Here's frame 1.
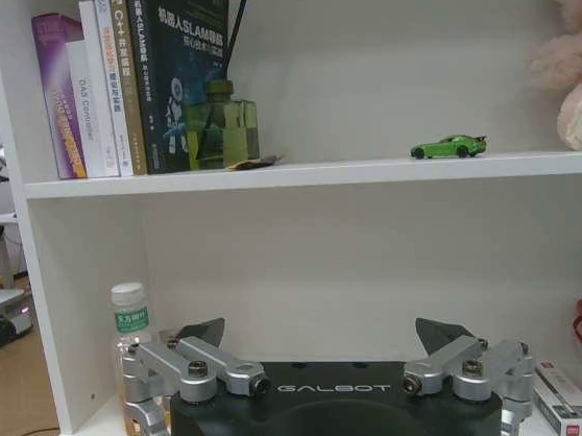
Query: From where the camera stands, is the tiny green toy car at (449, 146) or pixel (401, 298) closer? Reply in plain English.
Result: Looks like the tiny green toy car at (449, 146).
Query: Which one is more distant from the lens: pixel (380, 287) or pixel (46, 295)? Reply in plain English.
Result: My answer is pixel (380, 287).
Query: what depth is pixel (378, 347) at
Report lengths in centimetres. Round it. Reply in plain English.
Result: It's about 70 cm away.
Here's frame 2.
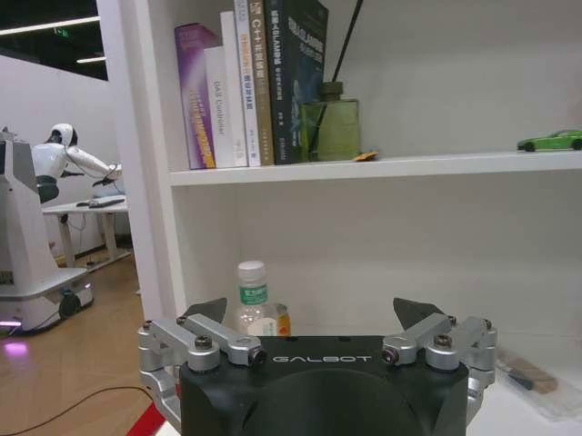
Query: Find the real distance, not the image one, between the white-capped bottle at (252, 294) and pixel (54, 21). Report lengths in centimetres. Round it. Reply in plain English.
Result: ~722 cm
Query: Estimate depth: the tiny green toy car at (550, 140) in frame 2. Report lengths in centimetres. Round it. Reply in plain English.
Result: Close to 44 cm.
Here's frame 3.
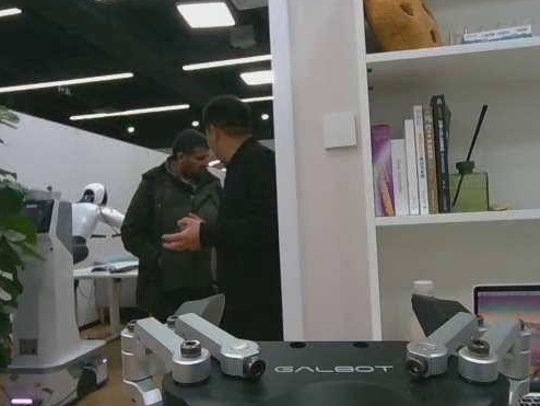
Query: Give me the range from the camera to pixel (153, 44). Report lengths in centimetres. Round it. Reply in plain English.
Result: About 611 cm.
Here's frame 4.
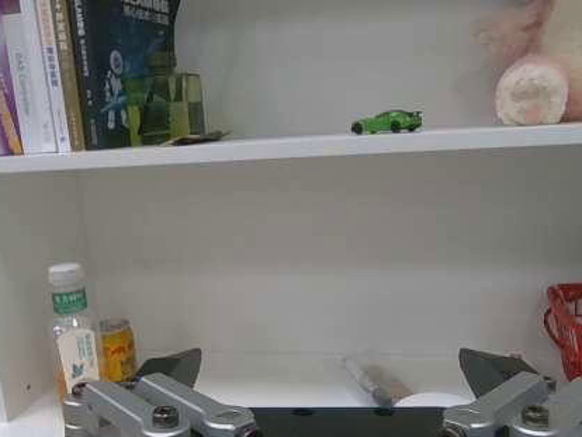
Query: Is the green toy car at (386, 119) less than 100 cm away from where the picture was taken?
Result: yes
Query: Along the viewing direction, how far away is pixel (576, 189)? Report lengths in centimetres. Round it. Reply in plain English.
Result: 75 cm or so.
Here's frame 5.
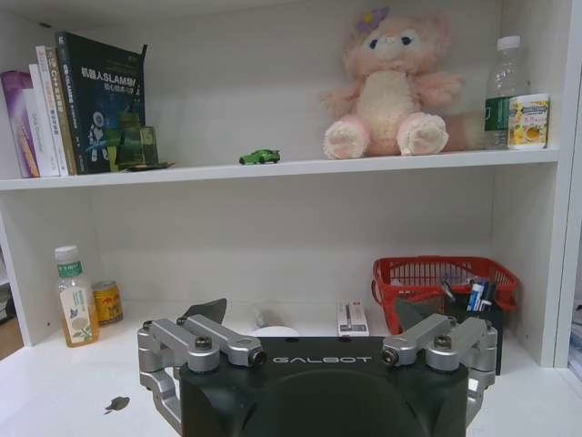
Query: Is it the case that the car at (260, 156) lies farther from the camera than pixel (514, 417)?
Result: yes
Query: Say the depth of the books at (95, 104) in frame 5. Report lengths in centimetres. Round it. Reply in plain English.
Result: Somewhere near 70 cm.
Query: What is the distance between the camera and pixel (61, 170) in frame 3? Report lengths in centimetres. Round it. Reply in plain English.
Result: Approximately 443 cm.
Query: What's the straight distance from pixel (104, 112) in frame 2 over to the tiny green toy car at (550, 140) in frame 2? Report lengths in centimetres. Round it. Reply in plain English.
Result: approx 501 cm
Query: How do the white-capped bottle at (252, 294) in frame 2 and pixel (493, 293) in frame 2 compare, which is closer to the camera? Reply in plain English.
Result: Looks like the white-capped bottle at (252, 294) in frame 2.
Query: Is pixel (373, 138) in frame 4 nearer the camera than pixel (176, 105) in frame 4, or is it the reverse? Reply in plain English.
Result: Pixel (373, 138) in frame 4, it seems.
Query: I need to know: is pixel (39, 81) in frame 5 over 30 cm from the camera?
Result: yes
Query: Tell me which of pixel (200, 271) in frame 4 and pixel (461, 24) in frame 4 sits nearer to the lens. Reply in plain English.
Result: That's pixel (461, 24) in frame 4.
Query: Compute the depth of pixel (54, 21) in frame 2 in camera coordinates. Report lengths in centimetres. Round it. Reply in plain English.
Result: 569 cm, roughly.
